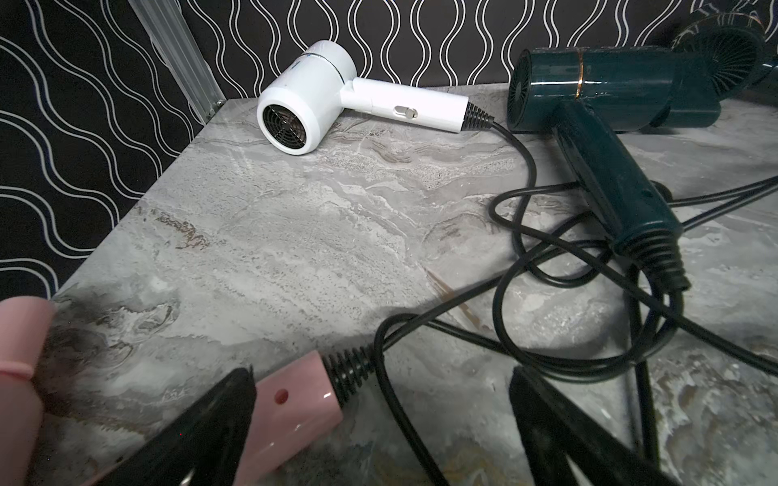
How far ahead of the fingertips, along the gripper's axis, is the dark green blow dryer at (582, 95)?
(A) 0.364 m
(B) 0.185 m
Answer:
(B) 0.185 m
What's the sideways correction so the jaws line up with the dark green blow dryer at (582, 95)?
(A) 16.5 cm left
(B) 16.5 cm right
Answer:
(B) 16.5 cm right
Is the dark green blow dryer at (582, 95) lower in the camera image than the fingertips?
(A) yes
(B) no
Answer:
(B) no
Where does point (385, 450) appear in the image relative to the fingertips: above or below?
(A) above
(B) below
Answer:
(B) below
